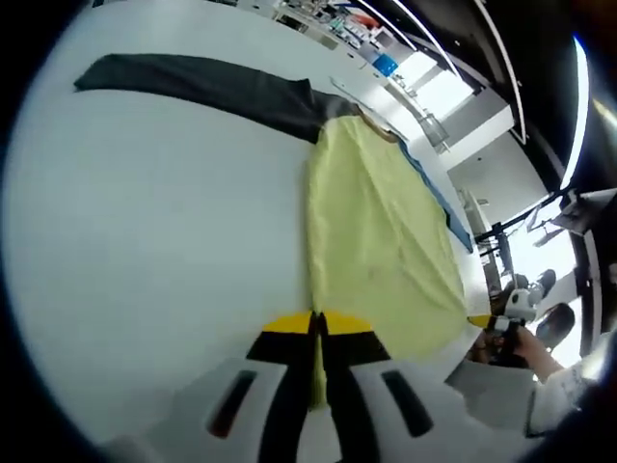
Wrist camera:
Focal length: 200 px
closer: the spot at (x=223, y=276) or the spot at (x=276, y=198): The spot at (x=223, y=276).
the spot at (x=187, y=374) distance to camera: 2.6 inches.
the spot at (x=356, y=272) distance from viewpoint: 6.5 inches.
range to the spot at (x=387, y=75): 76.1 inches.
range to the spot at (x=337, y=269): 6.1 inches.
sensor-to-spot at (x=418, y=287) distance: 8.4 inches.
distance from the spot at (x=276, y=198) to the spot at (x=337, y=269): 2.9 inches.
